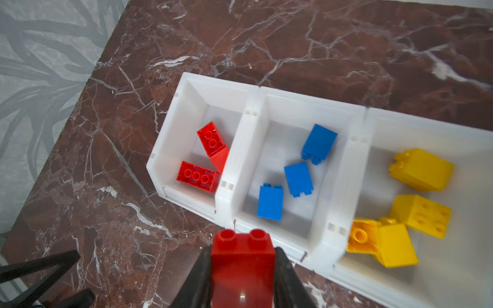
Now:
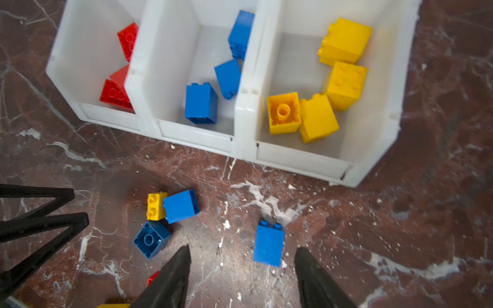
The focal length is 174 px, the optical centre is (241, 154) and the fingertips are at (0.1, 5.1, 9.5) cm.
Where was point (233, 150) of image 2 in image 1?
[306, 262]
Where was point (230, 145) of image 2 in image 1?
[303, 258]
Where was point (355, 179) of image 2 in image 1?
out of view
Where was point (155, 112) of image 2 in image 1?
[233, 212]
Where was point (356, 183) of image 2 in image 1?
out of view
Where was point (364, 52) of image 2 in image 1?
[446, 187]
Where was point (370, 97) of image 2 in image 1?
[454, 237]
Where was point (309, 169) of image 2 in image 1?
[386, 300]
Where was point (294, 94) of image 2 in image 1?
[372, 222]
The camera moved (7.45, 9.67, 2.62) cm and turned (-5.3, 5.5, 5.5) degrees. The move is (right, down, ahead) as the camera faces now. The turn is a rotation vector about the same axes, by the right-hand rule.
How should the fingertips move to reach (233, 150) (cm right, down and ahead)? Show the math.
In image 1: (306, 262)
Lens distortion: small, but non-square pixels can throw off triangulation
Estimated depth ≈ 19.4 cm
Right of the camera = (x - centre x) · depth / focal length = (233 - 241) · 19.4 / 174 = -0.9 cm
Down from the camera = (y - centre y) · depth / focal length = (150 - 154) · 19.4 / 174 = -0.4 cm
Offset = (right, down, depth) - fingertips = (-0.9, -0.4, 19.4) - (0.1, 5.1, 9.5) = (-1.0, -5.5, 9.9) cm
Would the fingertips close on that exact spot? no
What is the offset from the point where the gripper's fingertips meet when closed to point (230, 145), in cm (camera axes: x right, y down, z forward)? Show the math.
In image 1: (303, 258)
Lens distortion: small, but non-square pixels can throw off triangulation
Estimated depth ≈ 19.6 cm
Right of the camera = (x - centre x) · depth / focal length = (230 - 241) · 19.6 / 174 = -1.2 cm
Down from the camera = (y - centre y) · depth / focal length = (145 - 154) · 19.6 / 174 = -1.0 cm
Offset = (right, down, depth) - fingertips = (-1.2, -1.0, 19.6) - (0.1, 5.1, 9.5) = (-1.3, -6.1, 10.1) cm
Would the fingertips close on that exact spot? no
